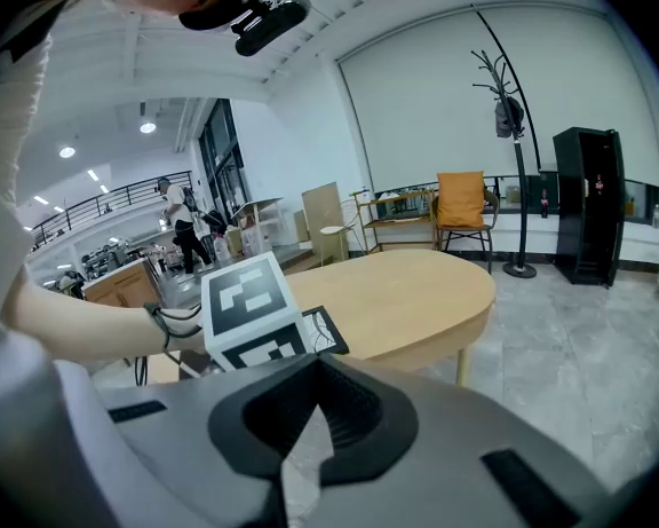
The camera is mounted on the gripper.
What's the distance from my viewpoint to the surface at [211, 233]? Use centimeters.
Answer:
531.1
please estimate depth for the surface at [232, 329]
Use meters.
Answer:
0.094
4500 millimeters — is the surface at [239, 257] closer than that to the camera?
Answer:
yes
